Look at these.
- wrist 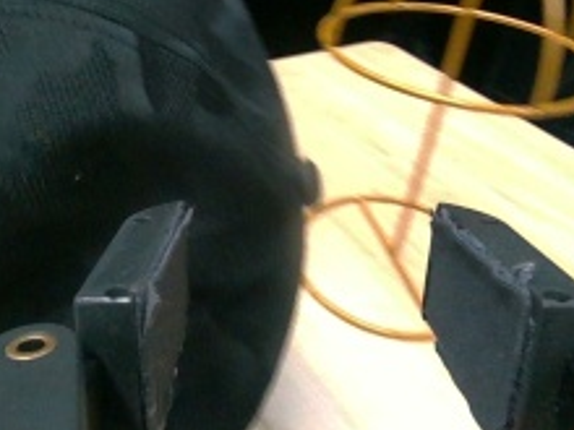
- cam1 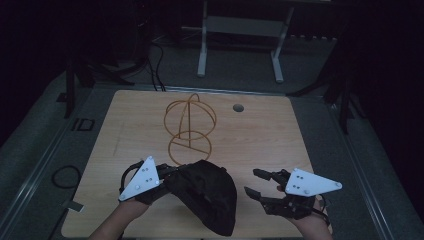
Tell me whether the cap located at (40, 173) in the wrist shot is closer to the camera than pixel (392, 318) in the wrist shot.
Yes.

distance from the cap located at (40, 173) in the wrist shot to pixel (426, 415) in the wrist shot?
About 29 centimeters.

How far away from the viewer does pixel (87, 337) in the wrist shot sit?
About 7 centimeters.

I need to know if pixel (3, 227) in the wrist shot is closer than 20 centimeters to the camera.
Yes.

